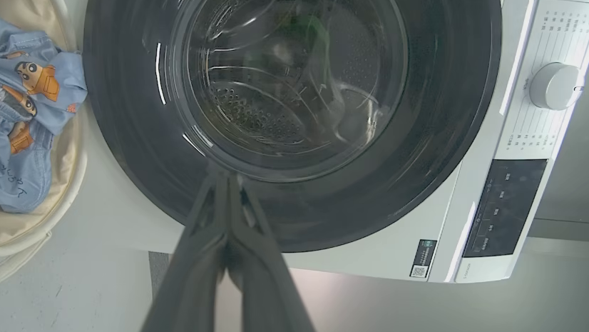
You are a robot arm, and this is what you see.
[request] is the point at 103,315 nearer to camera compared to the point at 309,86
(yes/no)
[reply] No
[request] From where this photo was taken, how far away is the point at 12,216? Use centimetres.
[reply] 34.2cm
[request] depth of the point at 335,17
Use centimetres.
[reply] 44.8cm
